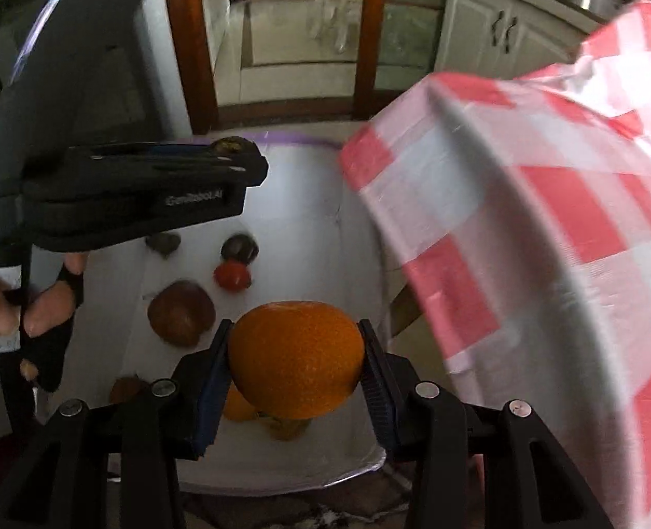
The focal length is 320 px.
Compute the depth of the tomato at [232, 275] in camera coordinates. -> 32cm.
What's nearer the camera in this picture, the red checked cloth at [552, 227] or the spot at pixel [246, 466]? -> The red checked cloth at [552, 227].
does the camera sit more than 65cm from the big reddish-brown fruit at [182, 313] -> No.
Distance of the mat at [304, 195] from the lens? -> 38cm.
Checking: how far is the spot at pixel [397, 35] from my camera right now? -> 115cm.
